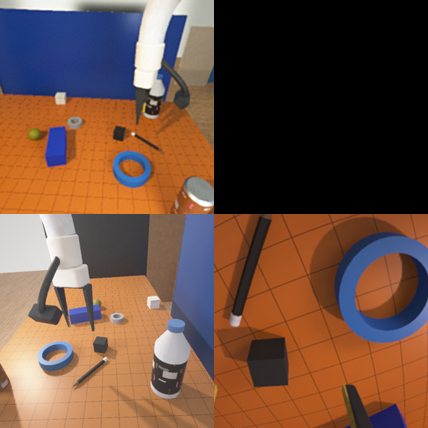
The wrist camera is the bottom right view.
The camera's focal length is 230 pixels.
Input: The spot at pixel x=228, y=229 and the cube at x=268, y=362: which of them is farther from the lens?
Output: The cube at x=268, y=362.
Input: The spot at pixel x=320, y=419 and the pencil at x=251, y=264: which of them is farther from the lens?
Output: The spot at pixel x=320, y=419.
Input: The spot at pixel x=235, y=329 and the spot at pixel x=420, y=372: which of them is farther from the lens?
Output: The spot at pixel x=420, y=372.
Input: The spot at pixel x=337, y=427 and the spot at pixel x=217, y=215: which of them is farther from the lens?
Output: The spot at pixel x=337, y=427.
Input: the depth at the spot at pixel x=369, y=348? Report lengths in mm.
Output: 256 millimeters.
